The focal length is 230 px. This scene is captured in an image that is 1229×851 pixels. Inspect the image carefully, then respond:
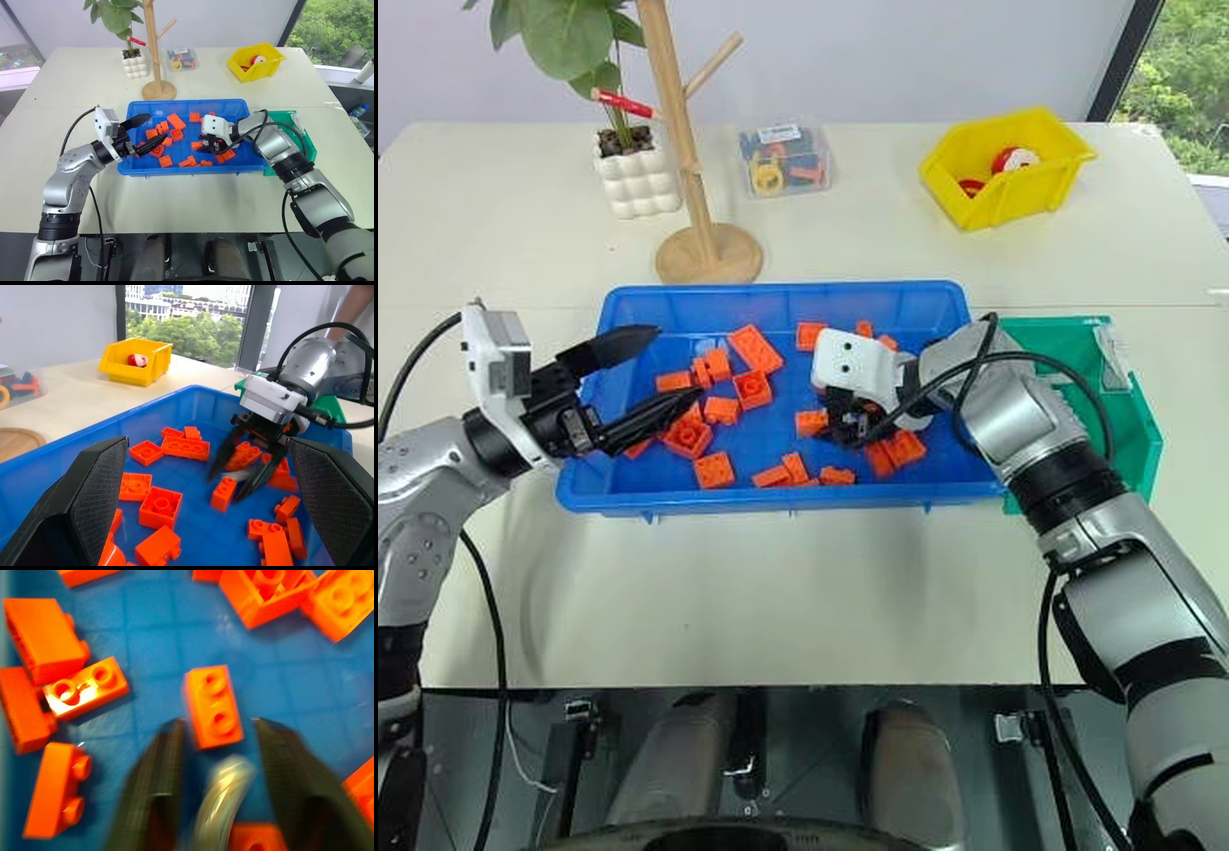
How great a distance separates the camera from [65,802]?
0.081 meters

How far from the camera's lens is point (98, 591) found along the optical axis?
0.380 feet

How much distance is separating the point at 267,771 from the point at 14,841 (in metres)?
0.097

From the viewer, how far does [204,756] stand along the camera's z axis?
0.094 m

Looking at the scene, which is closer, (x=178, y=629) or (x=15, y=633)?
(x=15, y=633)

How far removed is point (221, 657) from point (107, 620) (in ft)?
0.194

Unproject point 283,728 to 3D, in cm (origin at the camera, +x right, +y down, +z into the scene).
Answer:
(3.5, 0.7, 8.3)

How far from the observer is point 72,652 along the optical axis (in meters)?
0.093

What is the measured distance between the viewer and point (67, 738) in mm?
97

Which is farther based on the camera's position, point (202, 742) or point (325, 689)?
point (325, 689)

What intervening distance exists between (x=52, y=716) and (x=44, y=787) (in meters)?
0.028

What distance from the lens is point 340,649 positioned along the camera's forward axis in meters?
0.125

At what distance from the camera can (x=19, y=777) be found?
0.090m

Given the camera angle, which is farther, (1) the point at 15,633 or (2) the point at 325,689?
(2) the point at 325,689

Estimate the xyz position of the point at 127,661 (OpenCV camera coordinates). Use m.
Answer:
(-0.028, -0.022, 0.109)

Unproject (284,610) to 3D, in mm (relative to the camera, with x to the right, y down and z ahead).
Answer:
(51, -52, 121)

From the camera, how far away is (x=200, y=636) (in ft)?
0.384

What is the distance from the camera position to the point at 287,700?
0.114 meters

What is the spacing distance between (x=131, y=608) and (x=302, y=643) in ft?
0.300

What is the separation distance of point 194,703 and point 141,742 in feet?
0.094
